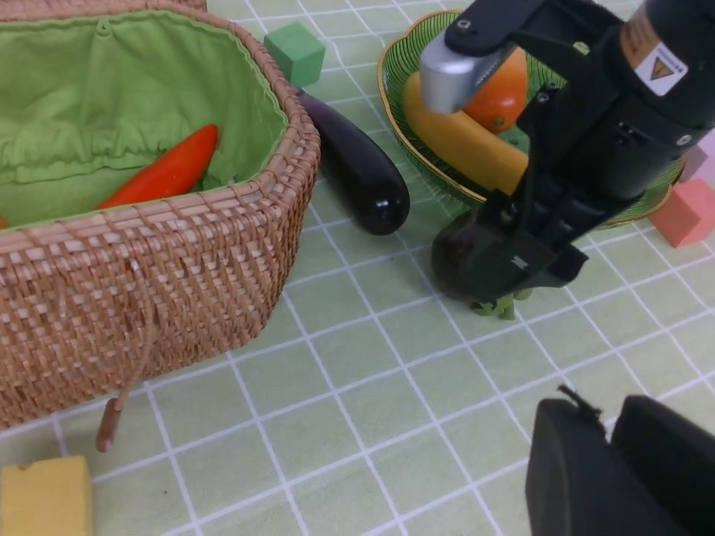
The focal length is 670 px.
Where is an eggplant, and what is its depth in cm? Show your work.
Location: (356, 167)
Opposite edges: (329, 169), (375, 143)
Size in the image = √((375 − 329)² + (169 − 143)²) = 53 px
Real size ≈ 3.7 cm
Distance = focal length × real size ÷ size in the image = 670 × 3.7 ÷ 53 = 46.8 cm
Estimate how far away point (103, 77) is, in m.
0.394
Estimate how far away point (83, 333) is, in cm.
30.8
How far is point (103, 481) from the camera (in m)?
0.336
